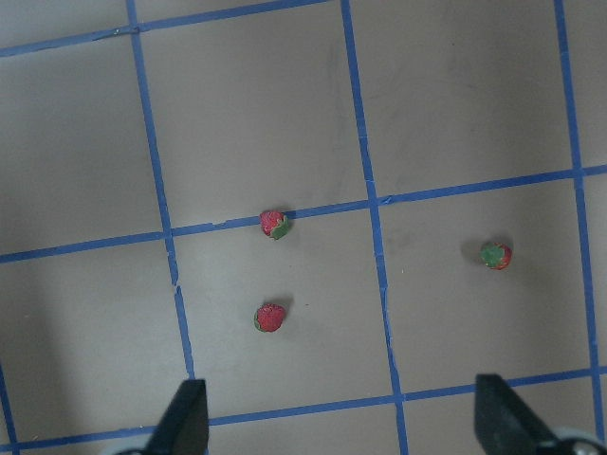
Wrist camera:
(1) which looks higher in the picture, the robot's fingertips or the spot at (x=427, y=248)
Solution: the spot at (x=427, y=248)
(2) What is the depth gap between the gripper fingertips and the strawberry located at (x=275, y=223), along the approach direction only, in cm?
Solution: approx. 33.4 centimetres
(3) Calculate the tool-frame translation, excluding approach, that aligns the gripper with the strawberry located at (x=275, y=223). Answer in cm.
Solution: 4.8 centimetres left / 2.9 centimetres up
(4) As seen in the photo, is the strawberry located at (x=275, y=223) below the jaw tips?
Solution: no
